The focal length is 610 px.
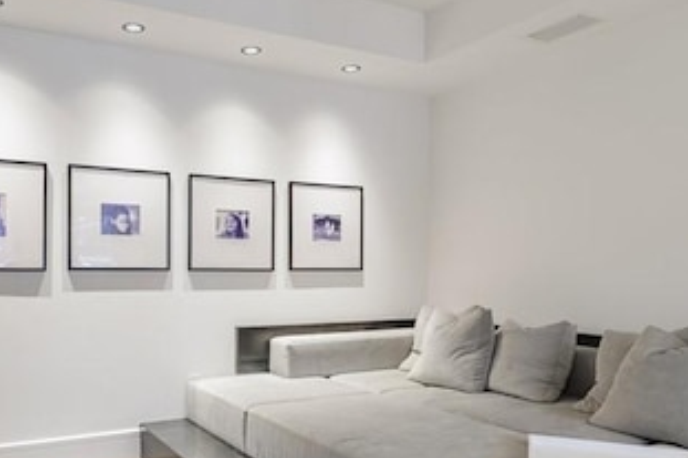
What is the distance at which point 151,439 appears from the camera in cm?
337

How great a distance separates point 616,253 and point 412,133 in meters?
1.85

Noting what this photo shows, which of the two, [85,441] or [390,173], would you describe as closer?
[85,441]

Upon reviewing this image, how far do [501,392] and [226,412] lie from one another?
155cm

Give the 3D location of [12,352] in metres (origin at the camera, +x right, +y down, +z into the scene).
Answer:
(-1.88, 0.70, 3.18)

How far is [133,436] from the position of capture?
3.52 meters

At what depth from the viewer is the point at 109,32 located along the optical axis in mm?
3472

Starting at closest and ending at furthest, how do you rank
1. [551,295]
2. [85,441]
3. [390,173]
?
[85,441] → [551,295] → [390,173]

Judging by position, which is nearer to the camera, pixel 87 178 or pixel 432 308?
pixel 87 178

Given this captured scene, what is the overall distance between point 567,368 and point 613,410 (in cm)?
73

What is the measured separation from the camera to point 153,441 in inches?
131

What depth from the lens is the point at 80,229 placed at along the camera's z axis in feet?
11.2

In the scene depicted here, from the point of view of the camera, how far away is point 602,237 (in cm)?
386

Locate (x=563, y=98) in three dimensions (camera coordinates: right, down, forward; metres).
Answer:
(1.33, -0.79, 4.14)

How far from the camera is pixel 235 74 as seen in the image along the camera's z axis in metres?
4.13

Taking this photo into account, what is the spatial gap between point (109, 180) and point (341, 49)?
1643mm

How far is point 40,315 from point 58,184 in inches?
30.1

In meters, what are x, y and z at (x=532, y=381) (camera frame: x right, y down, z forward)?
(1.00, 0.84, 3.44)

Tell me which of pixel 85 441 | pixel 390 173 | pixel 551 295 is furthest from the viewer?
pixel 390 173

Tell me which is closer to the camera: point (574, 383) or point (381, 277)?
point (574, 383)

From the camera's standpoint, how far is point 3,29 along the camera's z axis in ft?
10.8

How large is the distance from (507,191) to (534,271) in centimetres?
60

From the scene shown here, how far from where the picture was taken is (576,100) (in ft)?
13.3
